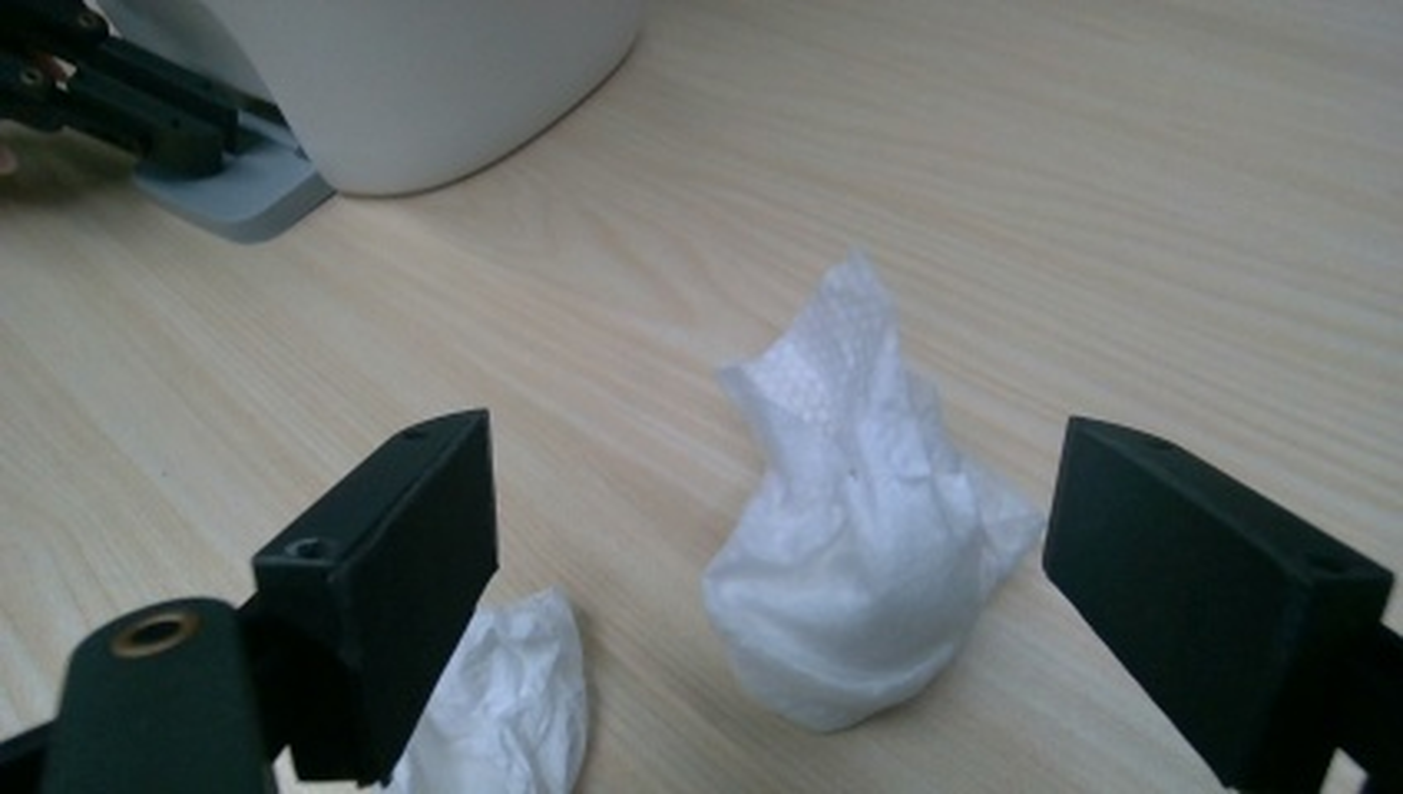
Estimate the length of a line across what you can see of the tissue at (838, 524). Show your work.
Real size ~ 7.3 cm
Edge pixels: (733, 369), (938, 670)
Size in the image = sqrt((938 - 733)**2 + (670 - 369)**2) = 364 px
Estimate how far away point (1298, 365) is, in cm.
20.1
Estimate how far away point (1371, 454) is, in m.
0.183
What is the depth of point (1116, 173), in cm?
25.6
